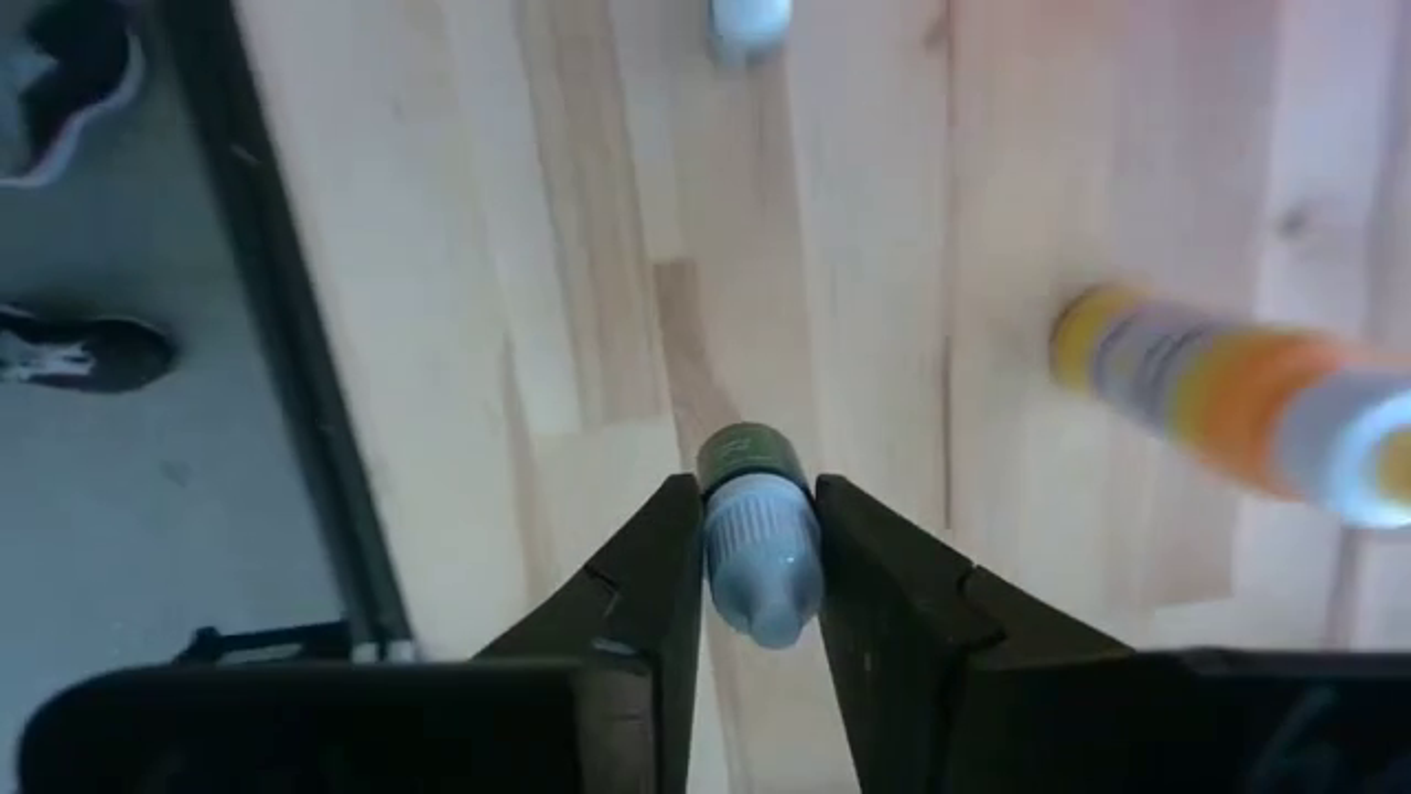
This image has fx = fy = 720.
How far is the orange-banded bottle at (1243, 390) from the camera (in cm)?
15.2
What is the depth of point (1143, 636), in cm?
24.5
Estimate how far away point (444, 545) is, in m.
0.23
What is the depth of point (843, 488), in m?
0.10
